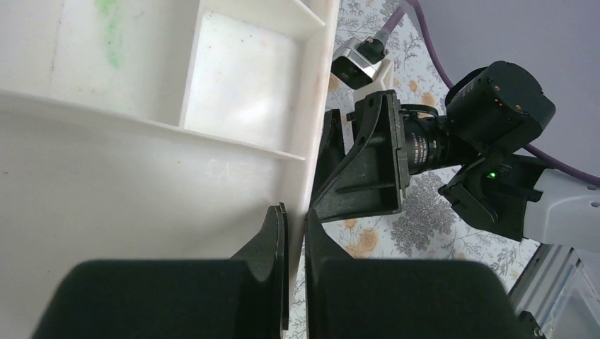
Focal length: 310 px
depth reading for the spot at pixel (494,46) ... 54.5 cm
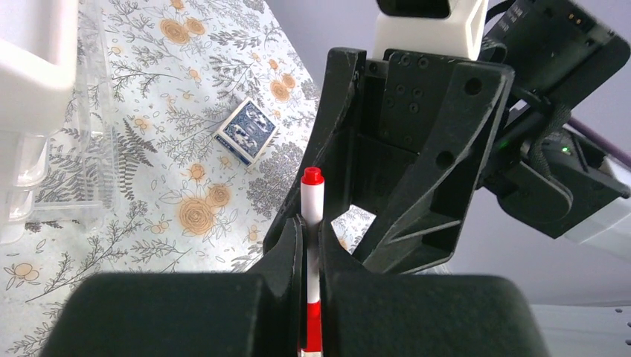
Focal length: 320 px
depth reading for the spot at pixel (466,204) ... 16.1 cm
